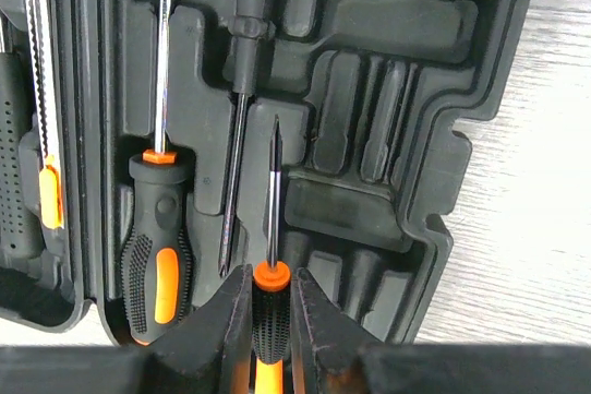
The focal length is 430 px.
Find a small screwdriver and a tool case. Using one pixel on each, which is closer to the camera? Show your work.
Small screwdriver: at (273, 273), depth ≈ 13.3 cm
Tool case: at (388, 49), depth ≈ 15.5 cm
Comparison: 13.3 < 15.5
Answer: small screwdriver
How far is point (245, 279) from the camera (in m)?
0.13
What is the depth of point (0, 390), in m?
0.03
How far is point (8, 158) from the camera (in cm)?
20.8
